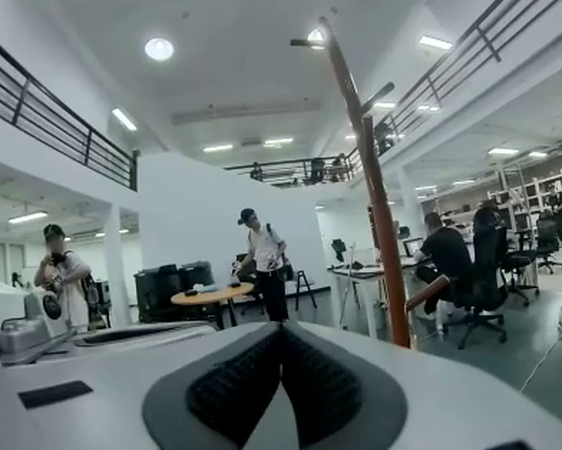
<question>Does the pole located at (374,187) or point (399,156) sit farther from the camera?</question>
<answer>point (399,156)</answer>
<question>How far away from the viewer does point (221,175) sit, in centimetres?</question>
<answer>465.7 centimetres</answer>
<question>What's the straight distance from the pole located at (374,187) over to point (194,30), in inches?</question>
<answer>199.2 inches</answer>
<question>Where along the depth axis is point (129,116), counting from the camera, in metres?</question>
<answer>4.468 metres</answer>
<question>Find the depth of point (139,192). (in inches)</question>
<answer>166.2 inches</answer>
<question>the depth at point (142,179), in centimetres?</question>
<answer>428.2 centimetres</answer>
